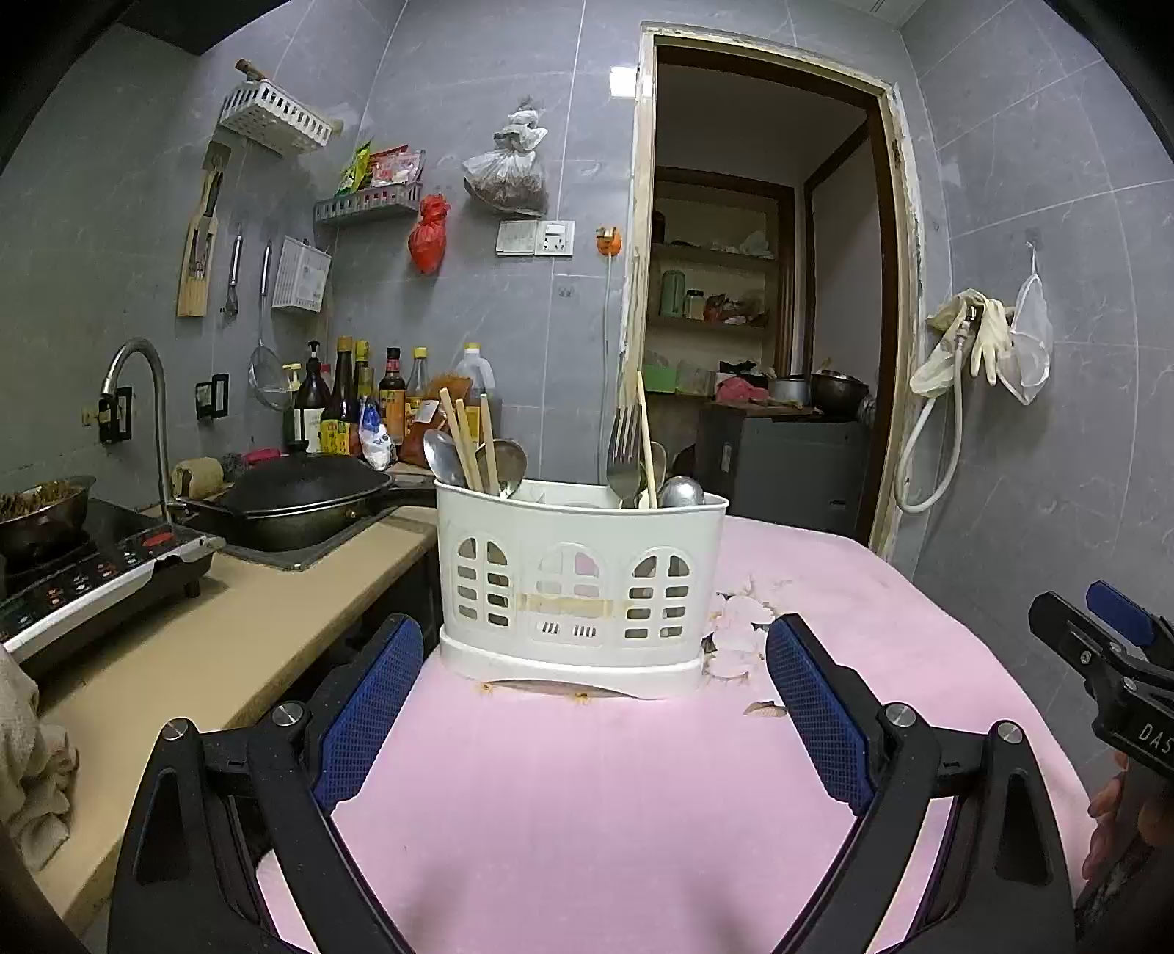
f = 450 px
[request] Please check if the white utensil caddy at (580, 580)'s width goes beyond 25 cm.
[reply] No
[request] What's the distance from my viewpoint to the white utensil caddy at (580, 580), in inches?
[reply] 10.1 in
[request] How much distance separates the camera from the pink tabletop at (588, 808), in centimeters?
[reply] 18.1 cm
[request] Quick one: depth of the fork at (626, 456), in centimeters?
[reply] 30.7 cm
